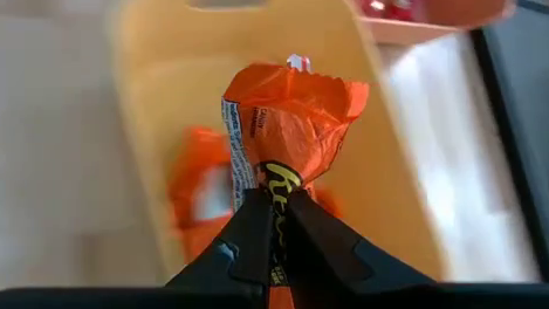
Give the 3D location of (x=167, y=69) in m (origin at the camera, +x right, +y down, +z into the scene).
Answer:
(-0.069, -0.055, 0.242)

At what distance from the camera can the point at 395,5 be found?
35.7cm

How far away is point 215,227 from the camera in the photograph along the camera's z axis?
0.20 metres

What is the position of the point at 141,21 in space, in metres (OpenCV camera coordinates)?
(-0.064, -0.064, 0.177)

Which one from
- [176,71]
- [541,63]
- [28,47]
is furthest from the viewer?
[541,63]

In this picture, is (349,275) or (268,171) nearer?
(349,275)

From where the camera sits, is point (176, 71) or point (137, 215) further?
point (176, 71)

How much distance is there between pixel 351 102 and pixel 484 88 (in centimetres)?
37.4

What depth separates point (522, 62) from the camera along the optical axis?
2.20 metres

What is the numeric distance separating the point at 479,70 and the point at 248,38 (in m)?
0.29

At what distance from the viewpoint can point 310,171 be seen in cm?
10.7

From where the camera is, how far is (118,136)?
0.733 ft

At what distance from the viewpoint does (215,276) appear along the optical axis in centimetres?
6.0

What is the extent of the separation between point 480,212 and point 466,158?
0.05 meters

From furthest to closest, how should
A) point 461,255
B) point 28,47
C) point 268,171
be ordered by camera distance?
point 461,255, point 28,47, point 268,171

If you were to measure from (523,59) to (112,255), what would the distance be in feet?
8.41

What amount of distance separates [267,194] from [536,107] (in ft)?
8.24

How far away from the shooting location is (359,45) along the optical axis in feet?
0.77

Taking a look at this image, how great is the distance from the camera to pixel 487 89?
16.59 inches

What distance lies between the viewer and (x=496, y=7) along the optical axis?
1.087ft

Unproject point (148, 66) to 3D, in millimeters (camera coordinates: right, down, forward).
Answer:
(-79, -55, 231)

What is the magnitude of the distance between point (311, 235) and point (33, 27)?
0.22 metres

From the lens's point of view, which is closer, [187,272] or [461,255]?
[187,272]
